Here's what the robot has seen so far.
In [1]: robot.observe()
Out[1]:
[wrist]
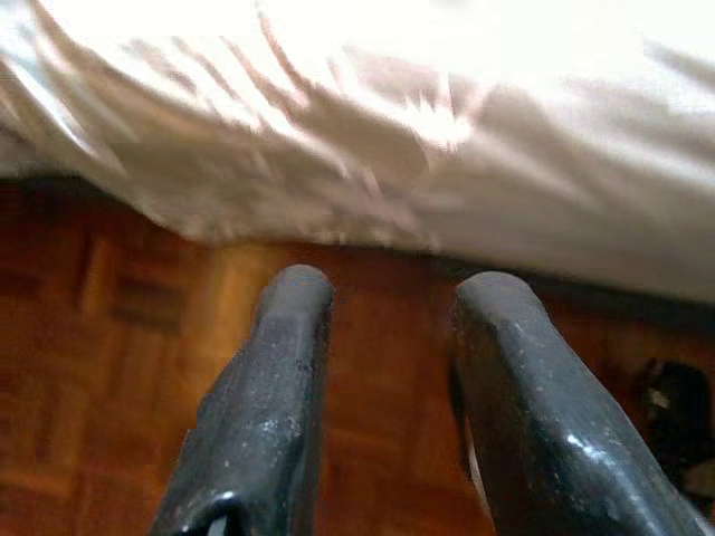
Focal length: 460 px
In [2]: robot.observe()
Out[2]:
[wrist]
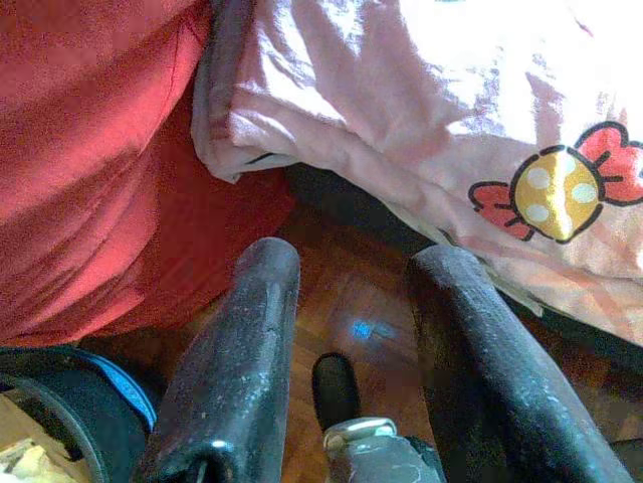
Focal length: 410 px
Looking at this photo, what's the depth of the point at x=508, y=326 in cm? 6.6 cm
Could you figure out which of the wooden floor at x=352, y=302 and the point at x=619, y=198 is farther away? the wooden floor at x=352, y=302
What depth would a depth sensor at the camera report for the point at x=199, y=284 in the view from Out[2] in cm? 59.1 cm
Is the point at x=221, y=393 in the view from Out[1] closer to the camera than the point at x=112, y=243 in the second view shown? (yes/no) yes
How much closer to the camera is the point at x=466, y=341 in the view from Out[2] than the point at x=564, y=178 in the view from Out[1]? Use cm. 22.7 cm
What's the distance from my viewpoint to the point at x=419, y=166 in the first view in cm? 31.1 cm
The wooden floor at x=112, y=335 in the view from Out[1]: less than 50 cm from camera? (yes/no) no
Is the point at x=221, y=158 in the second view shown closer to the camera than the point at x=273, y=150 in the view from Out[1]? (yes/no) no
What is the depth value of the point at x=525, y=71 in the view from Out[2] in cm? 26.5 cm
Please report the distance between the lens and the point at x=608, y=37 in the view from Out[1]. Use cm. 26.5 cm
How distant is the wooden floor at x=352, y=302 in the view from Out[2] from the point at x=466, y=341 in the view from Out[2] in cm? 64.5 cm
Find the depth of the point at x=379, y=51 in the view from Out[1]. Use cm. 27.9 cm
